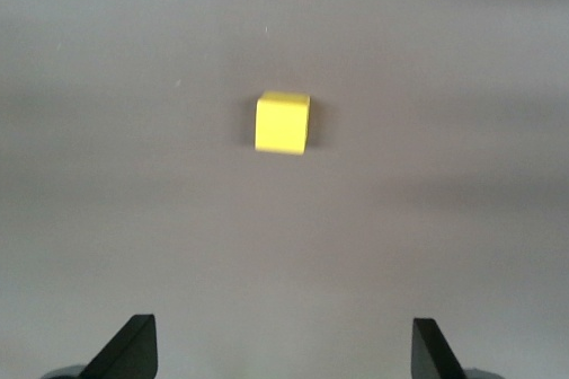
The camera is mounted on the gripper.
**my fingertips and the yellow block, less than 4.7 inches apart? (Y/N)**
N

